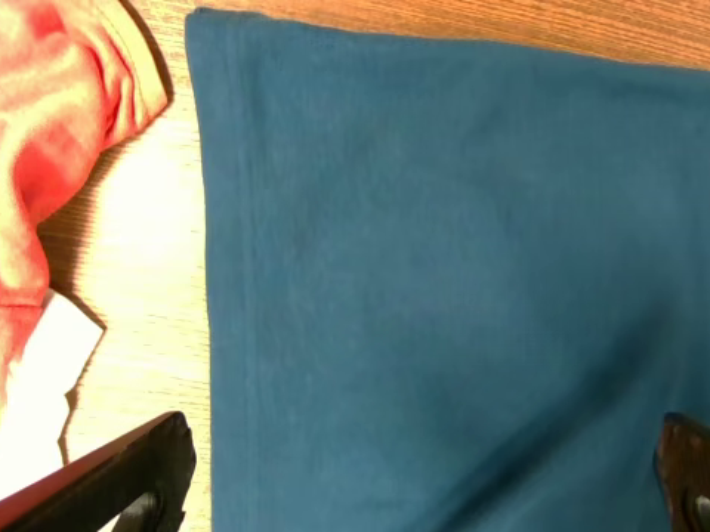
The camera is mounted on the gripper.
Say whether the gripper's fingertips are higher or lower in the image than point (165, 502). Higher
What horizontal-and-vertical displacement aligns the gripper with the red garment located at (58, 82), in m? Left by 0.141 m; up by 0.056 m
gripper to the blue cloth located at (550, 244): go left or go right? Right
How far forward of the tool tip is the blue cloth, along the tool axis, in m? 0.150 m
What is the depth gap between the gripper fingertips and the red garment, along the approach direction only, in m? 0.124 m
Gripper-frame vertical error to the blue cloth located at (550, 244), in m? Down by 0.023 m
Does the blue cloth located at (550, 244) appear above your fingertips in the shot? Yes
